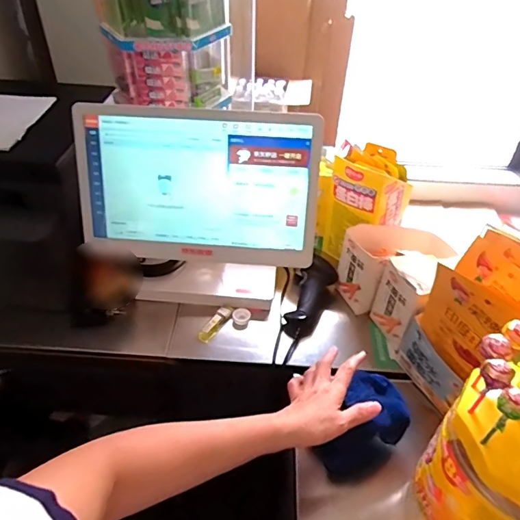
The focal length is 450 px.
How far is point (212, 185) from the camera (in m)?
0.652
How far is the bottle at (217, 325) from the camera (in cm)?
76.0
